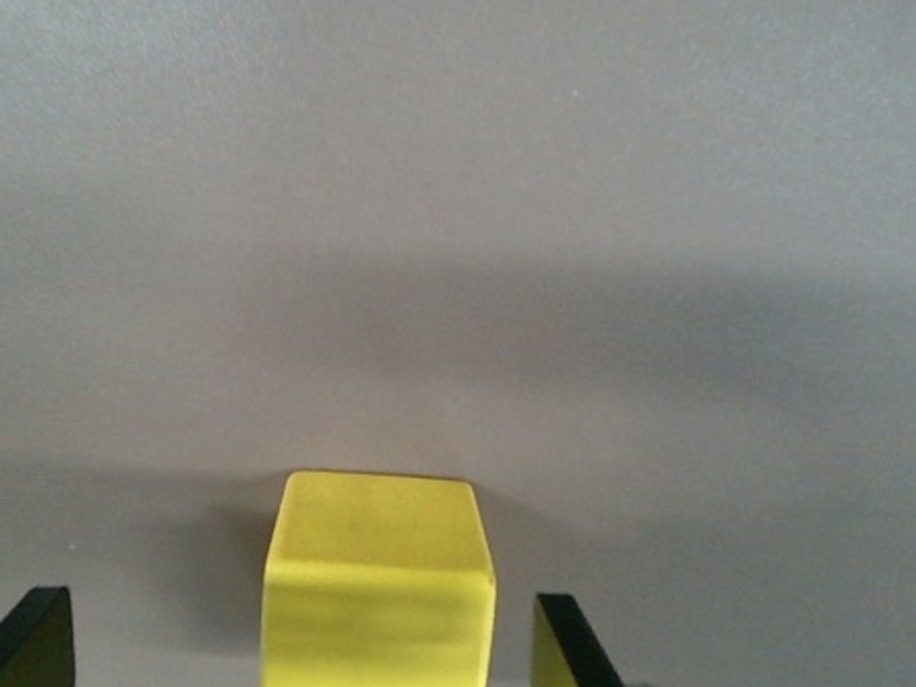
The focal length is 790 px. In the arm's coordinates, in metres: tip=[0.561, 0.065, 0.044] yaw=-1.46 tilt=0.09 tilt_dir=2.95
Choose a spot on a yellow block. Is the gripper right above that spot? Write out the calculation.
Yellow block: pixel (382, 578)
Going straight down, the gripper lands at: (310, 612)
Offset right in the image ≈ 0.015 m
Offset up in the image ≈ 0.008 m
Image right, in the arm's axes = (cos(yaw), sin(yaw)) = (cos(-1.46), sin(-1.46)) = (0.111, -0.994)
Image up, in the arm's axes = (-sin(yaw), cos(yaw)) = (0.994, 0.111)
Move = offset right · image right + offset up · image up = 0.015 · (0.111, -0.994) + 0.008 · (0.994, 0.111) = (0.010, -0.014) m
Target = tip + move = (0.561, 0.065) + (0.010, -0.014) = (0.571, 0.051) m
Length of the move = √(0.010² + (-0.014)²) = 0.017 m
Lined up (within 0.02 m)? 0.017 < 0.02, so yes
